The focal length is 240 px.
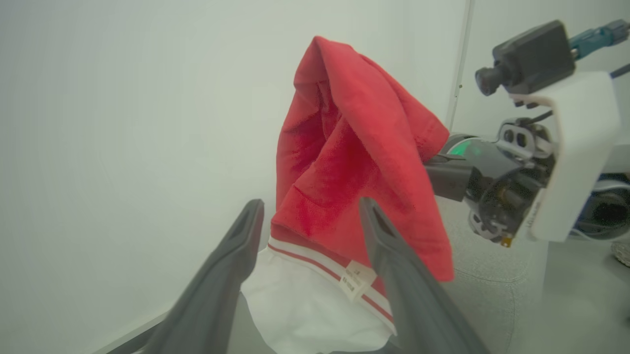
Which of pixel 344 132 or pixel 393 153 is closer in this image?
pixel 393 153

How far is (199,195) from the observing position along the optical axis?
0.607 meters

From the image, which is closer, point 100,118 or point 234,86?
point 100,118

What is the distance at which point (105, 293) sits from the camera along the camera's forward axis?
51.1 cm

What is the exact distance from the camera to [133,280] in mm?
548

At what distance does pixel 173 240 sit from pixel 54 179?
264mm

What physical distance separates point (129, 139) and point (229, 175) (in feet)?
0.783

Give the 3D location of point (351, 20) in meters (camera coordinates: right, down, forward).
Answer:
(0.117, -0.549, 0.779)

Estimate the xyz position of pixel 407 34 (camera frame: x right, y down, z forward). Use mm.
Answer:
(396, -664, 1021)

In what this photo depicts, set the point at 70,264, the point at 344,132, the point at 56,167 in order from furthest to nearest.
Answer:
the point at 70,264 > the point at 56,167 > the point at 344,132

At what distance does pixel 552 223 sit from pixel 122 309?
2.544 ft

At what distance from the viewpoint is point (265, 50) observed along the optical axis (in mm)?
615

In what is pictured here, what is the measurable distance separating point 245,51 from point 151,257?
551 millimetres

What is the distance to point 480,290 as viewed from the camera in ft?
1.209

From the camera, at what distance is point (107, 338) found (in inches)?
21.17

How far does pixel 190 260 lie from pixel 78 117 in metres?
0.410

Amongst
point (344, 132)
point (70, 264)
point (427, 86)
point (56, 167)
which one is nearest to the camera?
point (344, 132)

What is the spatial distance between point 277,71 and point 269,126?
0.152 metres

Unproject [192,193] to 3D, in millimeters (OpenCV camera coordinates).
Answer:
(-308, 16, 593)

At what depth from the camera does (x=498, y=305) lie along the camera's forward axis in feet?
1.164

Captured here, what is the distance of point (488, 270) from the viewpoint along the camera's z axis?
0.386 meters

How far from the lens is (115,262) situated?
510 millimetres

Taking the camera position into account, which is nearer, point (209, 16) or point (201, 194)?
point (209, 16)
